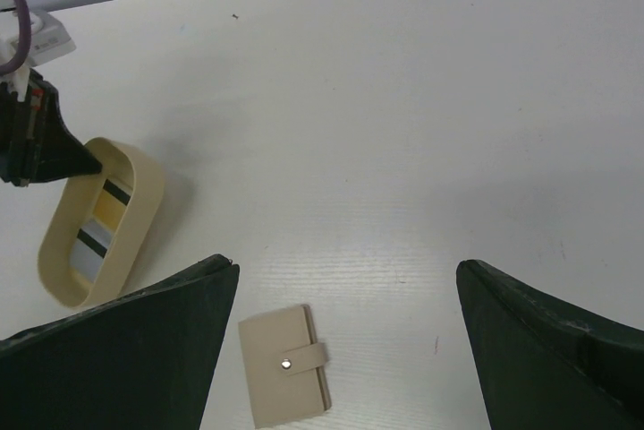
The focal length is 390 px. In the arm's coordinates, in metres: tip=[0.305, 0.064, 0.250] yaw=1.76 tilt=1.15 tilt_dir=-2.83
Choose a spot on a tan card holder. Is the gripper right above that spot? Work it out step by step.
Tan card holder: pixel (283, 353)
Where the gripper would land: (411, 295)
Offset right in the picture ≈ -0.128 m
Offset up in the picture ≈ -0.058 m
Picture right, in the arm's axes = (cos(yaw), sin(yaw)) = (cos(1.76), sin(1.76)) = (-0.188, 0.982)
Picture up, in the arm's axes = (-sin(yaw), cos(yaw)) = (-0.982, -0.188)
Move = offset right × picture right + offset up × picture up = -0.128 × (-0.188, 0.982) + (-0.058) × (-0.982, -0.188) = (0.081, -0.115) m
Goal = tip + move = (0.305, 0.064) + (0.081, -0.115) = (0.386, -0.051) m
Length of the move = √(0.081² + (-0.115)²) = 0.141 m
Lined up (within 0.02 m)? 0.141 ≥ 0.02, so no
